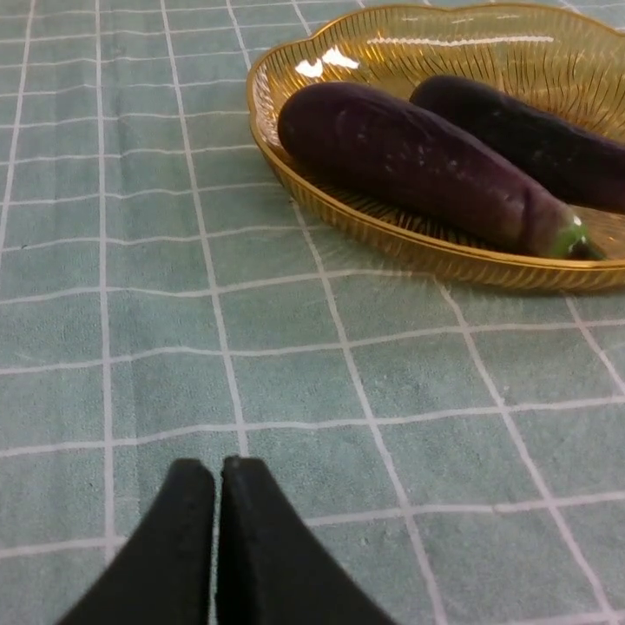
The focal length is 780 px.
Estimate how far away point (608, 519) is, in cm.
24.5
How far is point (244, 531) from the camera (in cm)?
9.2
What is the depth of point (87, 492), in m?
0.25
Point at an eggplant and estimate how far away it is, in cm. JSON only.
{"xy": [361, 137], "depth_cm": 35.4}
